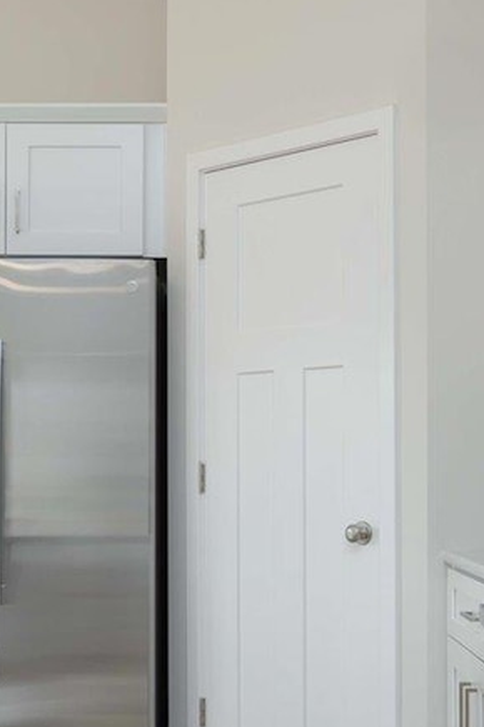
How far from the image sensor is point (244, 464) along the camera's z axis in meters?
3.77

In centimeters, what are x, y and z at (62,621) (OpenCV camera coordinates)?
(-56, 81, 382)

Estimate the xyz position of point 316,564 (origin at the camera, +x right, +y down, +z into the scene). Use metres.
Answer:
(0.22, 0.59, 3.56)

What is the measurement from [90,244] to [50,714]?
1.56 m

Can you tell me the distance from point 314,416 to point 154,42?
1941mm

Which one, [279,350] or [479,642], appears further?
[279,350]

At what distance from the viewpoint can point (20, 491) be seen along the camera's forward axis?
12.7 ft

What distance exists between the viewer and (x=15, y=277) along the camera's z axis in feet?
13.0

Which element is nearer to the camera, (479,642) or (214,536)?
(479,642)

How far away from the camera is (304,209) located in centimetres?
370

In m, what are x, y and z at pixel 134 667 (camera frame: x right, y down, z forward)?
(-0.34, 0.95, 3.79)

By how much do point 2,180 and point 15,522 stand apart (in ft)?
3.89

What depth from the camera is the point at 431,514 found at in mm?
3326

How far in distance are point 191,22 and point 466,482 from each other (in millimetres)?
1736

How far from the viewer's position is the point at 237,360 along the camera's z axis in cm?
383

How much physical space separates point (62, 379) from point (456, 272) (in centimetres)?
129

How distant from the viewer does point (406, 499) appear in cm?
337

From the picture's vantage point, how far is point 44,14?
4.91m

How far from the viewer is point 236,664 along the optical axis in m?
3.74

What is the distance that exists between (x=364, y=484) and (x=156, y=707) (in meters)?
1.02

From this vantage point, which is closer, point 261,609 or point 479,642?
point 479,642
